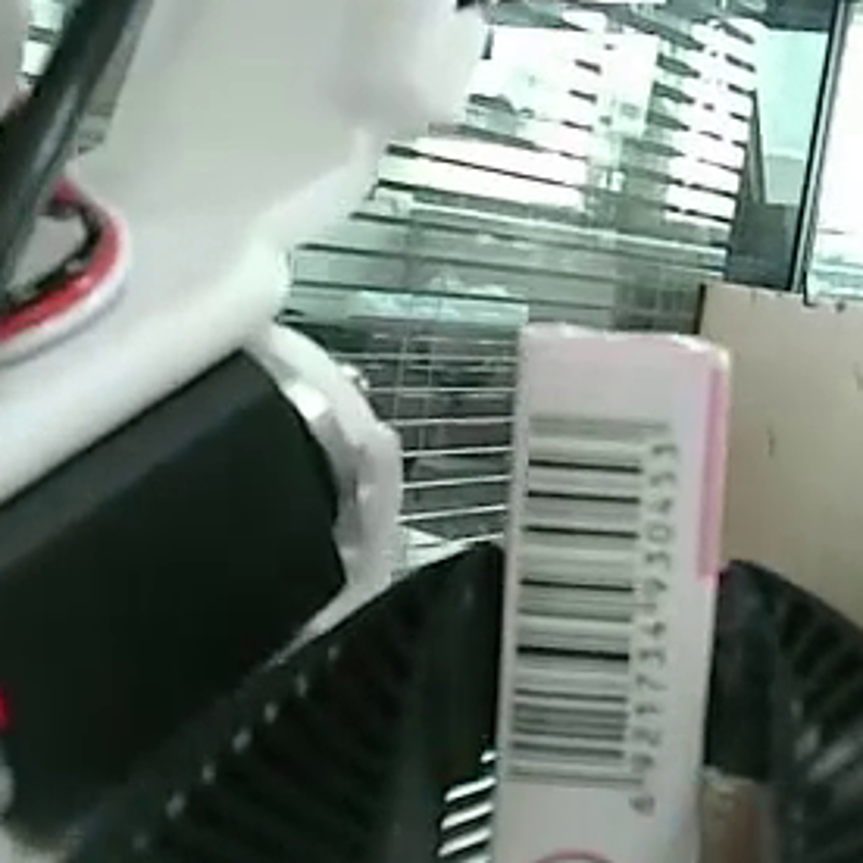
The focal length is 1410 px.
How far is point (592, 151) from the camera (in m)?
1.052
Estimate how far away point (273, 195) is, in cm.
12.6
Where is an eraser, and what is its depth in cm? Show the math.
Pixel: (617, 479)
Endpoints: (495, 712), (704, 727)
Span in pixels = √((704 − 495)² + (727 − 712)²) = 210 px
Real span ≈ 1.8 cm
Distance = focal length × real span ÷ span in pixels = 1410 × 1.8 ÷ 210 = 12.1 cm
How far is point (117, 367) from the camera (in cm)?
11.2
